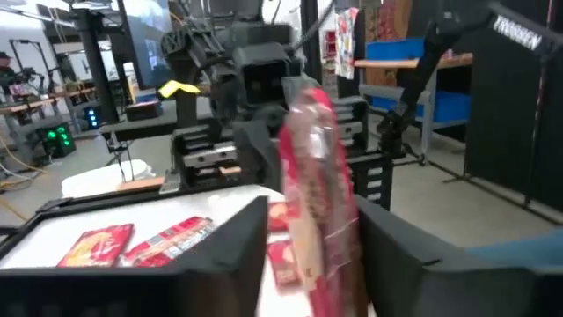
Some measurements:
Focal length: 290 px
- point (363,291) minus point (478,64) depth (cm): -199
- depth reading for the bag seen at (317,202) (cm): 9
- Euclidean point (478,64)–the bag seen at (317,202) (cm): 255
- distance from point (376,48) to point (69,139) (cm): 428
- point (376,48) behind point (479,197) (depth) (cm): 107
